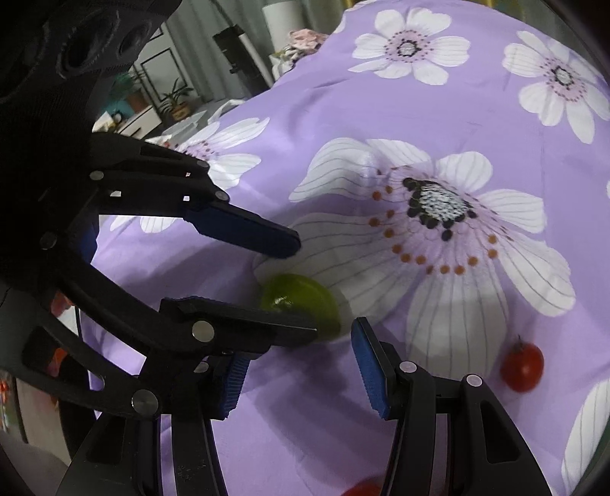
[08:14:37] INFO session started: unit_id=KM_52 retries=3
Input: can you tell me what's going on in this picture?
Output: a black gripper with blue pads is reaching toward a round green object on purple fabric with big white flowers, with small red round things nearby.
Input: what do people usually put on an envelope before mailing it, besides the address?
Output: a postage stamp
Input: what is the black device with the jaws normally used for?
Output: gripping and picking things up
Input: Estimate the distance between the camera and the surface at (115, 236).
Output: Approximately 0.226 m
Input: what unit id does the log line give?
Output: the unit id is KM_52.
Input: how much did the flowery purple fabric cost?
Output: i can't tell what it cost from the photo.
